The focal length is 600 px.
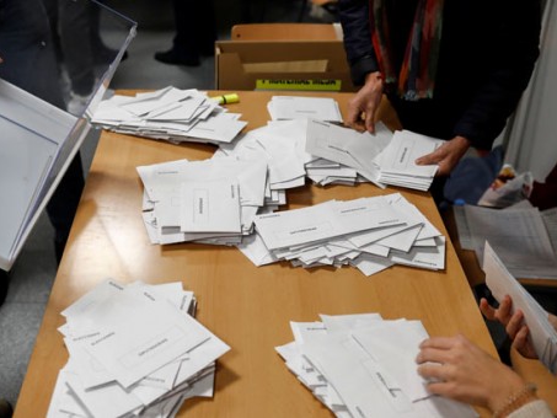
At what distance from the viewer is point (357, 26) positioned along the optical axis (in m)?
1.62

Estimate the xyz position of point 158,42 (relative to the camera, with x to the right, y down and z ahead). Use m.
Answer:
(-0.79, -1.10, 3.93)

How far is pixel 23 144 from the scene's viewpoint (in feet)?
3.69

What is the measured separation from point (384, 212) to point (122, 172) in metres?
0.60

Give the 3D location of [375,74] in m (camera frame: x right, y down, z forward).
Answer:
(0.26, -0.36, 1.60)

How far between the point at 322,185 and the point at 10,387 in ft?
3.67

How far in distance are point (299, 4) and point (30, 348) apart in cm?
349

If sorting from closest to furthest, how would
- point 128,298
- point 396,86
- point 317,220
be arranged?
point 128,298 < point 317,220 < point 396,86

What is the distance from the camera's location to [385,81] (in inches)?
63.2

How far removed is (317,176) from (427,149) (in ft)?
0.97

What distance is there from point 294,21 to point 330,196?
10.6ft

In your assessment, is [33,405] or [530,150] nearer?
[33,405]

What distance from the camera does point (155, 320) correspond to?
98 centimetres

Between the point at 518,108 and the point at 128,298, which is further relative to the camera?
the point at 518,108

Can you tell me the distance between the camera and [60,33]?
1.66 m

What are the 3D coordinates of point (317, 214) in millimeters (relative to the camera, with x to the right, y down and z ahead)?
(82, 12, 1259)

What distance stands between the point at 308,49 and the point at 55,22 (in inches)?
31.2

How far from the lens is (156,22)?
4.18 metres

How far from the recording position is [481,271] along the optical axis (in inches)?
64.7

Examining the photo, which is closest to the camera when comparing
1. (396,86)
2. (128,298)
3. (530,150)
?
(128,298)

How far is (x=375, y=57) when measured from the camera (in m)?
1.60

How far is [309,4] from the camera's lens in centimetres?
453

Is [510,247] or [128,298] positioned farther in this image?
[510,247]
